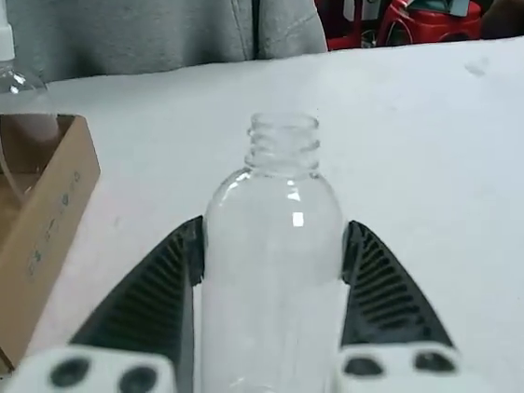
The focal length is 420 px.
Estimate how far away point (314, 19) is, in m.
0.49
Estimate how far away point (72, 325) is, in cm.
23.2
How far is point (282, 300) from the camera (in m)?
0.13
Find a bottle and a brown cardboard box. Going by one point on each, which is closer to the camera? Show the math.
Bottle: at (273, 221), depth ~ 12.2 cm
Brown cardboard box: at (22, 241), depth ~ 21.9 cm
Comparison: 12.2 < 21.9
Closer: bottle
